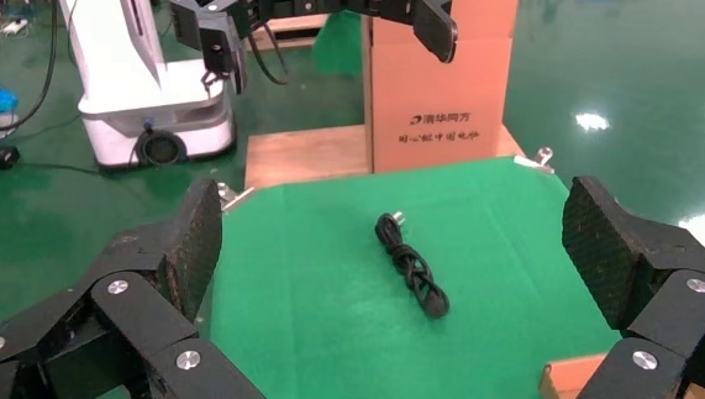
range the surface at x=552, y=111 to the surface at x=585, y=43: 67cm
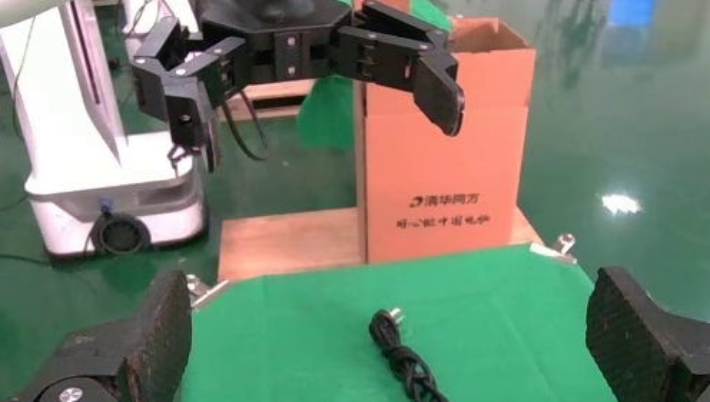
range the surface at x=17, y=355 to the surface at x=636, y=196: 188cm
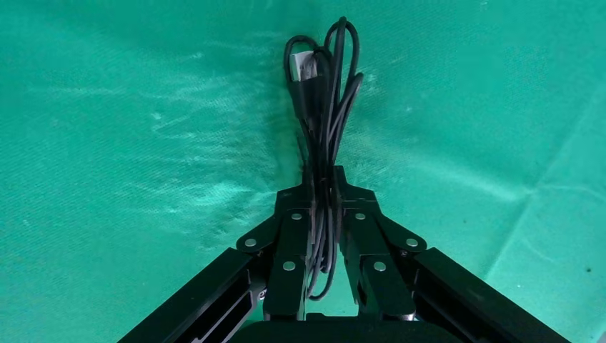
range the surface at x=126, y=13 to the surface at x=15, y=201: 11cm
